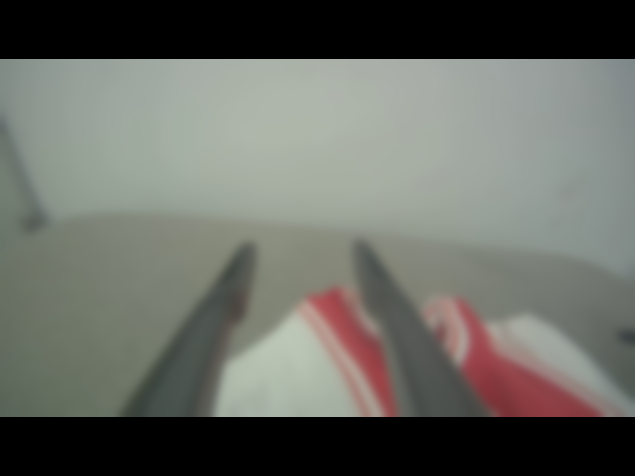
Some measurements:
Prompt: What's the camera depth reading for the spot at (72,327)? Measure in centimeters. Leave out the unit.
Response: 20.9

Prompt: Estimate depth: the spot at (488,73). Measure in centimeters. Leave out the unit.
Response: 48.9

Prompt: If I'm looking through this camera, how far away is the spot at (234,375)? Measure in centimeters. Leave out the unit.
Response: 19.4

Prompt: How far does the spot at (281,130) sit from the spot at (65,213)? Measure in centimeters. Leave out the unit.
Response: 60.8

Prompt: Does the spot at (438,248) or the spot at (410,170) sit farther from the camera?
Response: spot at (410,170)

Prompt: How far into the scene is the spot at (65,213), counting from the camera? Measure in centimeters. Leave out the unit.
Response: 60.2

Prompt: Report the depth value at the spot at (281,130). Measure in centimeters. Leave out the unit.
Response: 52.6

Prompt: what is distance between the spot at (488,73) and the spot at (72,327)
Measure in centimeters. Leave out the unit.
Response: 76.8

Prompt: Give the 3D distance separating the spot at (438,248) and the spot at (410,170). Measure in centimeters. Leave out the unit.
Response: 23.0

